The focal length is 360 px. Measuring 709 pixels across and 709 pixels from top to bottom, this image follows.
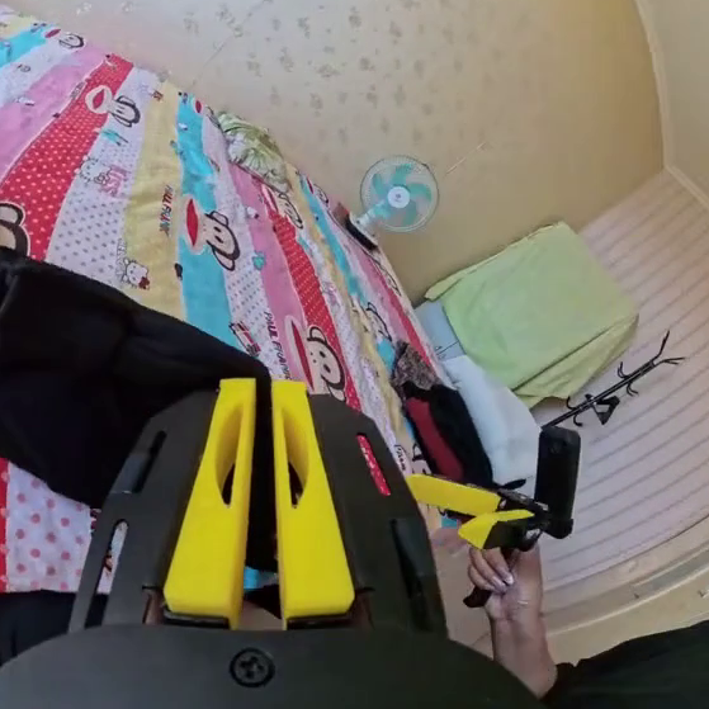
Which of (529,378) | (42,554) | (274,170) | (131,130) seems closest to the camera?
(42,554)

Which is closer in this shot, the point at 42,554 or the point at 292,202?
the point at 42,554

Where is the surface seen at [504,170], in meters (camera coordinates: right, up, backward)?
(0.911, 1.063, -1.913)

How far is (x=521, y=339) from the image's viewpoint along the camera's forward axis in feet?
7.068

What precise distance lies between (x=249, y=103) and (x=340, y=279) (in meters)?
0.911

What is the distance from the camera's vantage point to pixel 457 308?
7.866 ft

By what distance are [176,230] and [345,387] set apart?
1.591ft

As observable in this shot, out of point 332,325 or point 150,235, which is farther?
point 332,325

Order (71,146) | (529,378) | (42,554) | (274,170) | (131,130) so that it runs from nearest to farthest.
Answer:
(42,554), (71,146), (131,130), (274,170), (529,378)

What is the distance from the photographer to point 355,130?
5.018 feet

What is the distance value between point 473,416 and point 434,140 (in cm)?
145.4

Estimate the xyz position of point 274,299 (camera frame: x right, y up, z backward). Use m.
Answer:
(-0.169, 0.120, -0.761)

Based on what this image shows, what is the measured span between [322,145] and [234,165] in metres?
0.648

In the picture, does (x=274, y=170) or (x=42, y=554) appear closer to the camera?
(x=42, y=554)

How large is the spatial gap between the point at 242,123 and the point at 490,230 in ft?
5.471

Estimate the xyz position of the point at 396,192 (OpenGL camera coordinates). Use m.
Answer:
(0.213, 0.731, -1.566)

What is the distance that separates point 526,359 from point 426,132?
4.509 feet

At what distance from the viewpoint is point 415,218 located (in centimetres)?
162.1

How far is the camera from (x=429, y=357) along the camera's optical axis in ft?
4.646

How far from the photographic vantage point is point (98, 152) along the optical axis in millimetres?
542

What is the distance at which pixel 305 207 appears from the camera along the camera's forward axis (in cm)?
135.1

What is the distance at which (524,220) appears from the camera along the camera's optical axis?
2.252 metres

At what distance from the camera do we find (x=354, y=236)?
1640 millimetres
